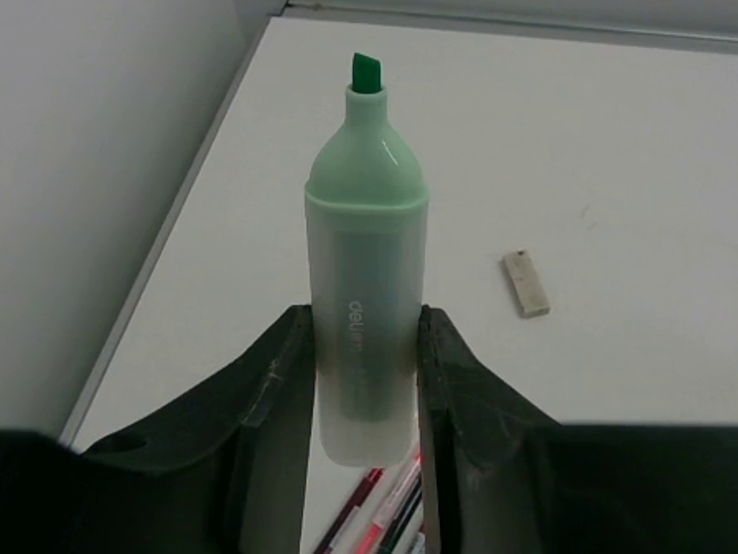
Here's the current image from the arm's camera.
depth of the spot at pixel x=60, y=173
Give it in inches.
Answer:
21.6 in
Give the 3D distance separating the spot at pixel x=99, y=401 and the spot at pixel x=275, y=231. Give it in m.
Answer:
0.189 m
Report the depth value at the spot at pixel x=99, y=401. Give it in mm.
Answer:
487 mm
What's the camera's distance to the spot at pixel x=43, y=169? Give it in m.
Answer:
0.528 m
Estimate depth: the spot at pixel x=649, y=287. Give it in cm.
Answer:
48.4 cm
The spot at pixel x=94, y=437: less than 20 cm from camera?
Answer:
no
